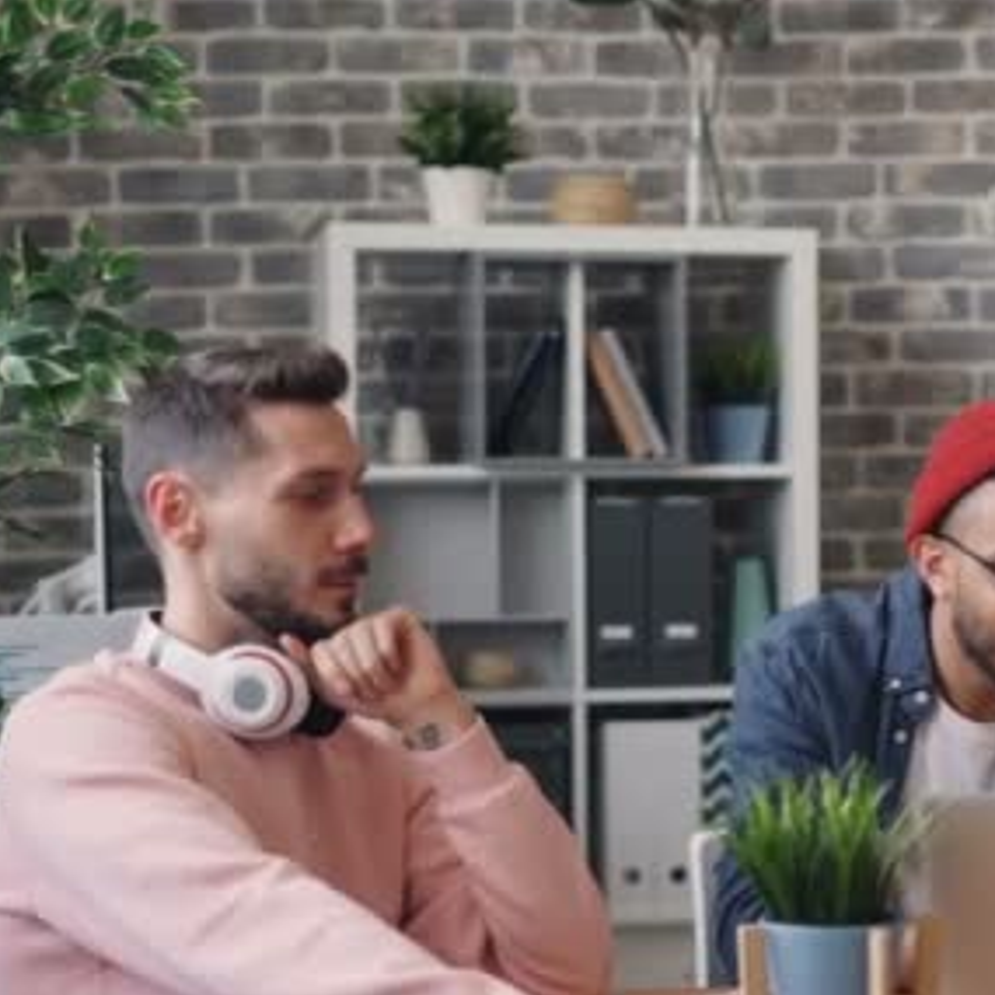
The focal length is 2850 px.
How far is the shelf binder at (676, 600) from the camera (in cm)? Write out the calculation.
Edge pixels: (681, 495), (681, 683)
Actual size ~ 34.1 cm
Size in the image = 683 - 495 = 188 px
Distance from the camera = focal length * actual size / size in the image = 2850 * 34.1 / 188 = 516.9 cm
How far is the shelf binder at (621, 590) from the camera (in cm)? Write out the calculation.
Edge pixels: (617, 496), (617, 685)
Actual size ~ 34.0 cm
Size in the image = 685 - 496 = 189 px
Distance from the camera = focal length * actual size / size in the image = 2850 * 34.0 / 189 = 512.7 cm
